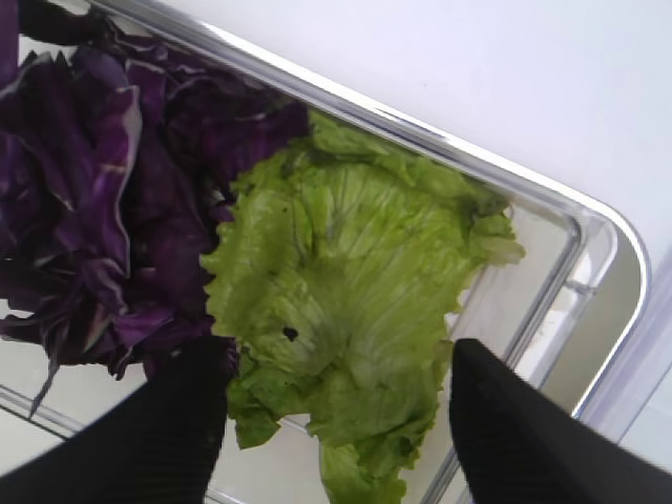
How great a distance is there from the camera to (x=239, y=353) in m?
0.196

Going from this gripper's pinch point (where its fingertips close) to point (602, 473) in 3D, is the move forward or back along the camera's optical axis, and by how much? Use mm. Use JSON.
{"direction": "back", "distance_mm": 52}

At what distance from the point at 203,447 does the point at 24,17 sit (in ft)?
0.494

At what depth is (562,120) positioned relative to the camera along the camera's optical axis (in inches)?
7.11

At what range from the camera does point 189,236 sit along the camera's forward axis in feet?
0.555

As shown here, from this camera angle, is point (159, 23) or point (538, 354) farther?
point (538, 354)

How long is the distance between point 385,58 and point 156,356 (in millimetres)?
142

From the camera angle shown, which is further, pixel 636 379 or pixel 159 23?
pixel 636 379

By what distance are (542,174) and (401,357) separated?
0.271ft

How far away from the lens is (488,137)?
0.605 ft

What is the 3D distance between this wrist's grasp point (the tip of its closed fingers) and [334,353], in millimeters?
59

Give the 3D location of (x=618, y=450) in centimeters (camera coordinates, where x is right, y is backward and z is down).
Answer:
(4.0, -7.4, 3.1)

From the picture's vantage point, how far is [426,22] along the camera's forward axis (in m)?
0.179

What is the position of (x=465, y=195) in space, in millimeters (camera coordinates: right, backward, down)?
(40, -160, -13)

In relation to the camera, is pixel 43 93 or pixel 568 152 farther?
pixel 568 152

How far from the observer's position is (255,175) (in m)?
0.166

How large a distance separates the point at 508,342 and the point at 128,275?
0.459ft

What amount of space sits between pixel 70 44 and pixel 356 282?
0.129m

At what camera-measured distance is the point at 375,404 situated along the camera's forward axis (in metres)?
0.180

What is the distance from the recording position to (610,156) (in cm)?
18.1

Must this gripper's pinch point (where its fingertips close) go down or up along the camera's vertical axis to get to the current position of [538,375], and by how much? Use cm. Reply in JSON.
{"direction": "down", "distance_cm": 2.0}

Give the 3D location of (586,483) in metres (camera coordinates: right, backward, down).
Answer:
(0.031, -0.065, 0.031)

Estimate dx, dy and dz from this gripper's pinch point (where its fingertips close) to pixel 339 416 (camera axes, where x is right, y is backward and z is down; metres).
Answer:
(0.000, -0.064, 0.031)

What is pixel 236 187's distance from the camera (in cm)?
16.4

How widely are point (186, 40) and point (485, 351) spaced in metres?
0.134
